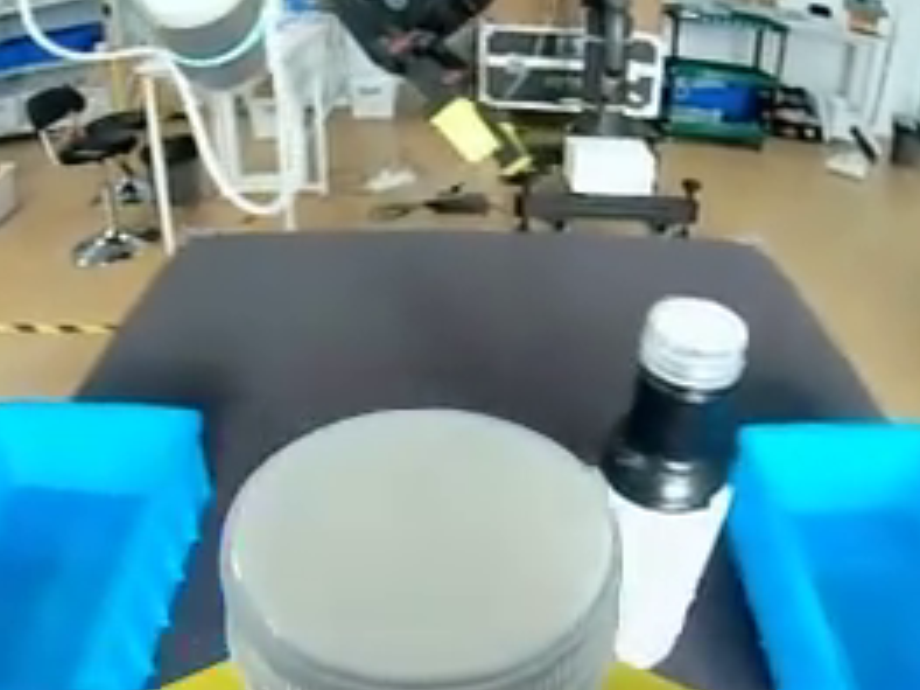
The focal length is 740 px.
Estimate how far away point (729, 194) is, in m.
3.157
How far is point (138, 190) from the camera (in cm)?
287.2
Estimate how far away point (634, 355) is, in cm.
62.5
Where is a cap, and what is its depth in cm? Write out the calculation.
Location: (421, 558)
Opposite edges: (229, 605), (617, 605)
Size in the image = 617 − 229 = 388 px
Physical size ≈ 4.2 cm
Distance from the camera = focal length × physical size ÷ size in the image = 740 × 4.2 ÷ 388 = 8.0 cm
